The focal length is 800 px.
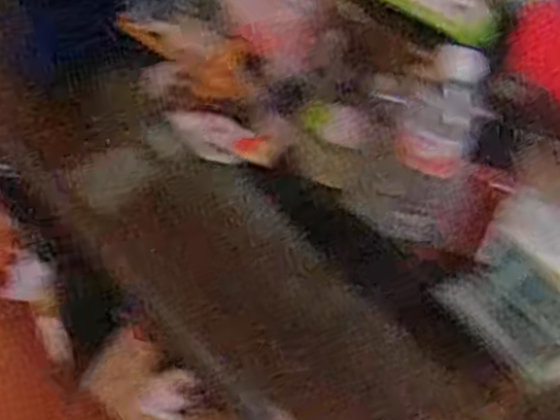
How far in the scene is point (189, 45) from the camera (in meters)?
0.959

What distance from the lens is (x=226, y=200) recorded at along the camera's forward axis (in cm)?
93.3

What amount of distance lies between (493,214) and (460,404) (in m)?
0.201

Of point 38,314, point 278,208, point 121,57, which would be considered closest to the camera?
point 278,208

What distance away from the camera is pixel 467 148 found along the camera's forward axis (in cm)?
77.1

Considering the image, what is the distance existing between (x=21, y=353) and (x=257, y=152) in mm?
837

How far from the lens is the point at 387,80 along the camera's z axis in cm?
85.7

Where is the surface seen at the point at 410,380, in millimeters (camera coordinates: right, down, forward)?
(141, 185, 871)

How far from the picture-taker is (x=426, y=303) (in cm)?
84.1

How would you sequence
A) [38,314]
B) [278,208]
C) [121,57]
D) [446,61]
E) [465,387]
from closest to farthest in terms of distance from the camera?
[446,61]
[465,387]
[278,208]
[121,57]
[38,314]

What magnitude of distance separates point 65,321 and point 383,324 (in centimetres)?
70.7

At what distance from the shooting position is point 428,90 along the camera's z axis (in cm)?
74.3

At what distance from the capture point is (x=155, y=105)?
3.133 ft

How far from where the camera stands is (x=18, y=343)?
5.018 feet

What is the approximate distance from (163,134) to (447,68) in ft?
1.185

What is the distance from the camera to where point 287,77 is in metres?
0.926

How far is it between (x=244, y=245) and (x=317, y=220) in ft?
0.341

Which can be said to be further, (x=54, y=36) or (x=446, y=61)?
(x=54, y=36)

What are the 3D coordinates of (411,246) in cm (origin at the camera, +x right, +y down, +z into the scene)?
(13.8, 3.8, 83.9)

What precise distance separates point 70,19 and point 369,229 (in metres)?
0.492

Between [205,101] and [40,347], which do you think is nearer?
[205,101]

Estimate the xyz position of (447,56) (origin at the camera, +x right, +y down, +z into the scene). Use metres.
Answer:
(0.153, -0.140, 0.724)

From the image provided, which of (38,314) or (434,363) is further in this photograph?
(38,314)
